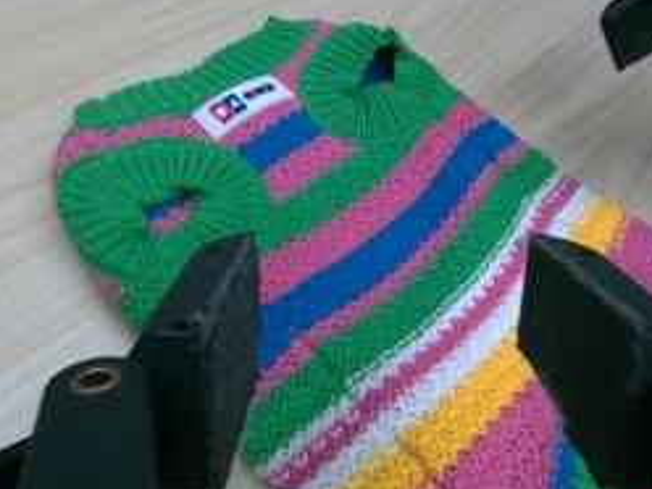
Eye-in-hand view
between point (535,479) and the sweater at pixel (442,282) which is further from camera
The sweater at pixel (442,282)
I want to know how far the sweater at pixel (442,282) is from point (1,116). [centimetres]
About 16.5 cm
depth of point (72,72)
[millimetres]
About 222 mm
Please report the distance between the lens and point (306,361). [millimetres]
About 160 mm
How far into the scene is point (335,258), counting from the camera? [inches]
About 7.1 in
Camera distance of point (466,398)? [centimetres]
About 15.9 cm
